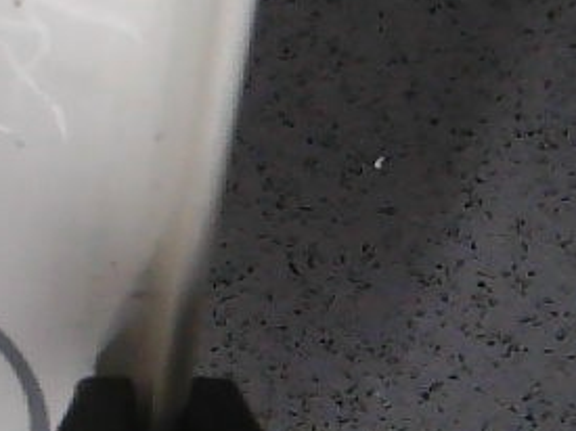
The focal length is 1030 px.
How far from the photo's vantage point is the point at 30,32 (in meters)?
0.122

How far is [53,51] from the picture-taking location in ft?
0.399

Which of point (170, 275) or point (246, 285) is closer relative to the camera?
point (170, 275)

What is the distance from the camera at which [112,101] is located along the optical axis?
0.403 ft

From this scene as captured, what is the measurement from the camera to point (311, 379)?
0.960 feet

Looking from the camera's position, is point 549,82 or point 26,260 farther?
point 549,82

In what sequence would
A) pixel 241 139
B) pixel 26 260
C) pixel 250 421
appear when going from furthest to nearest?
1. pixel 241 139
2. pixel 26 260
3. pixel 250 421

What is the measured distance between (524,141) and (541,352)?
0.058 metres

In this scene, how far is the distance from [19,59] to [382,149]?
7.24 inches

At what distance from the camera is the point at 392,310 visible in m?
0.293

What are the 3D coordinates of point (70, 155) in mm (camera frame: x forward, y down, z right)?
(124, -7, -26)

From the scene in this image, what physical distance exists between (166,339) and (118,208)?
0.017 m

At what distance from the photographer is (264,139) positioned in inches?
11.67

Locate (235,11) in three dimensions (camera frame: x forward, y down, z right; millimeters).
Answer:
(140, -28, -7)

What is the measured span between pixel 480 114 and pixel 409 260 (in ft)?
0.150

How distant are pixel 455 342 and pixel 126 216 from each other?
7.22 inches

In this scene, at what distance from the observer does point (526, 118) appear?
29.7 centimetres

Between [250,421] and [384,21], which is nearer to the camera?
[250,421]

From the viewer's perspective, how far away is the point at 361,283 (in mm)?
294

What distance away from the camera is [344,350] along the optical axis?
293 millimetres

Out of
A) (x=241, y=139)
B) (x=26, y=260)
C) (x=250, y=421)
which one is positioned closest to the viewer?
(x=250, y=421)

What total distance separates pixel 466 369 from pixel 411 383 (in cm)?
1.5

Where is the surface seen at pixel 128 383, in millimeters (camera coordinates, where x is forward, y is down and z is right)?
(113, 19, -17)
